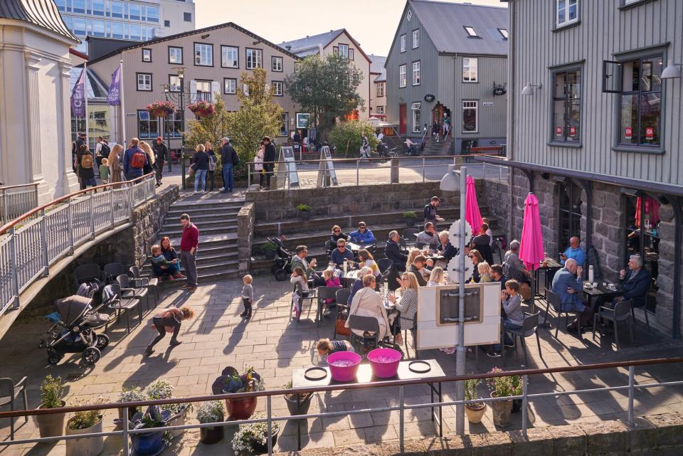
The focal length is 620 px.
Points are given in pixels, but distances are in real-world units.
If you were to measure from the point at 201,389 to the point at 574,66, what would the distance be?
37.2 ft

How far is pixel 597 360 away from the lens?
10.6 m

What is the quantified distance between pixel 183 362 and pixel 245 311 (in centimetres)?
261

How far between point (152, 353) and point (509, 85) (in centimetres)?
1252

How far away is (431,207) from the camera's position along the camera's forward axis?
19.0 m

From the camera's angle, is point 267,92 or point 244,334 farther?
point 267,92

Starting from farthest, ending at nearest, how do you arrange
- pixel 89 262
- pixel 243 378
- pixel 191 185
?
1. pixel 191 185
2. pixel 89 262
3. pixel 243 378

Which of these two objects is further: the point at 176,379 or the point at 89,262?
the point at 89,262

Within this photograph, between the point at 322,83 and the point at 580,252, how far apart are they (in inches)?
1231

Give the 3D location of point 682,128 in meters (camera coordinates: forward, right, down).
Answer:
(11.25, 6.18, -1.80)

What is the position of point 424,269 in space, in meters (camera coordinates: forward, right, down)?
(13.22, 1.76, 0.89)

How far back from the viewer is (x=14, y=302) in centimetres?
862

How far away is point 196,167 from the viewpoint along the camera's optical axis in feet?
69.5

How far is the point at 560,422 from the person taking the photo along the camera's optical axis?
8383 mm

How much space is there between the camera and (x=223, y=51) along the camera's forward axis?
4325cm

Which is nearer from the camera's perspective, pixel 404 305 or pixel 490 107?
pixel 404 305

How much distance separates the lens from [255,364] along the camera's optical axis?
10703mm

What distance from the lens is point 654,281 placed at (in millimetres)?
12836

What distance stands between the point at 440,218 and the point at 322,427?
11765 mm

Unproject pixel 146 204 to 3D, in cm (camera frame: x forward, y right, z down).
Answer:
(1666, -522, -63)

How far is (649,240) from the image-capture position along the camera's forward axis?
42.5 ft

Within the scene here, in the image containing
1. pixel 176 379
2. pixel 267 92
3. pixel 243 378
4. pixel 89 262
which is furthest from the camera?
pixel 267 92

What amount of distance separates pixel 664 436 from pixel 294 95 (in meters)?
38.6
